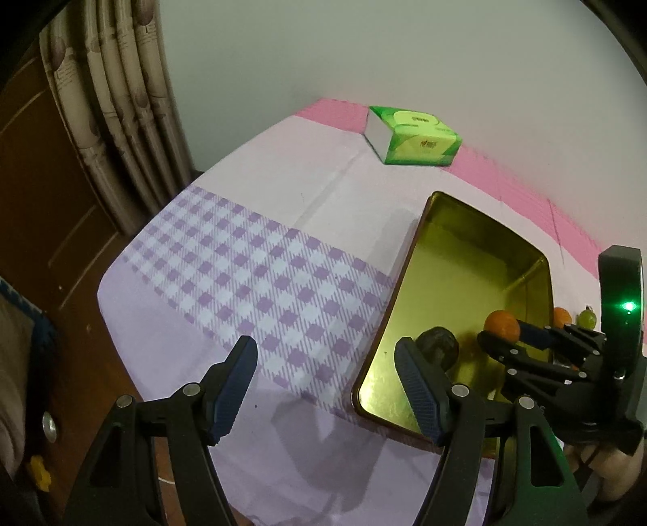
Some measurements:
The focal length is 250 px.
For this image, determine the depth of the spot at pixel (273, 211). No need to be exact. Tell me briefly. Roughly 0.27 metres from the viewpoint.
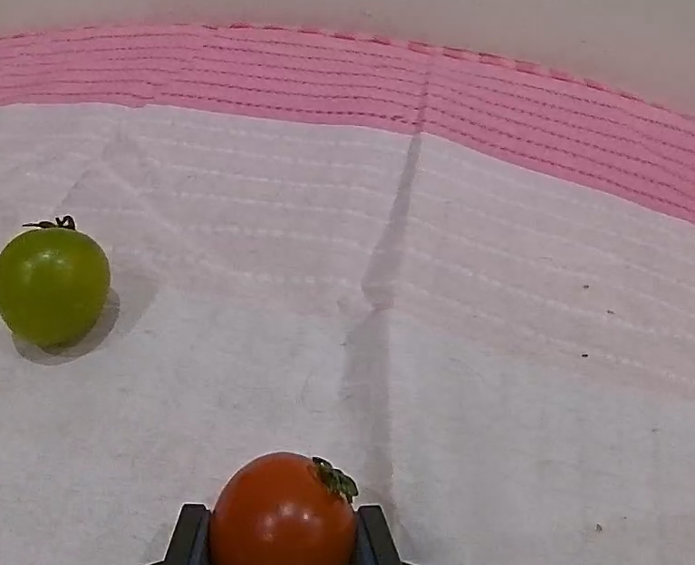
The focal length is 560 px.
For this image, determine the depth of the spot at pixel (654, 169). No need to be exact. Tell me briefly. Roughly 0.29 metres from the viewpoint.
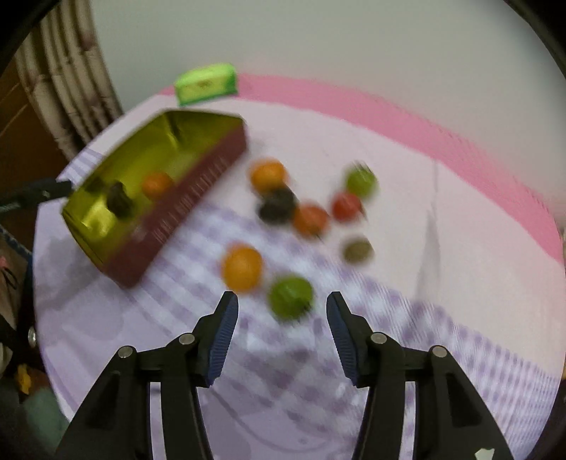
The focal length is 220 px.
For this image, determine the depth of the spot at pixel (324, 61). No need to be exact. Tell me briefly. Roughly 0.35 metres from the viewpoint.
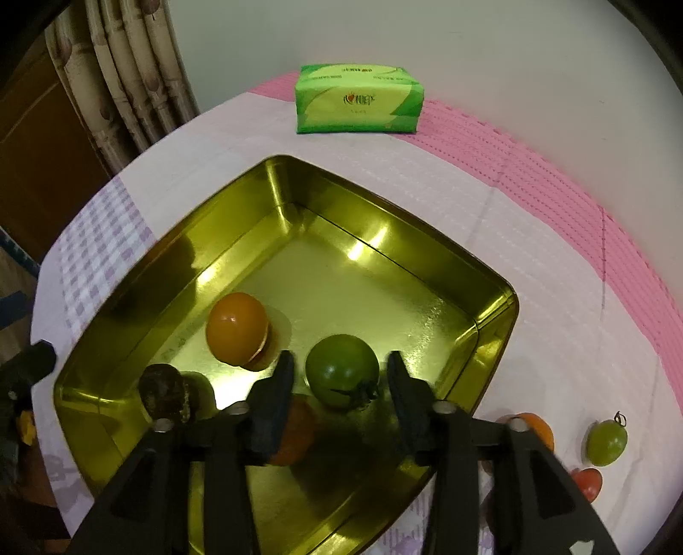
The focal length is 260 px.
For this image, determine the depth of the spot at pixel (203, 381). No need to be exact. Tell me briefly. Roughly 0.14 metres from the viewpoint.
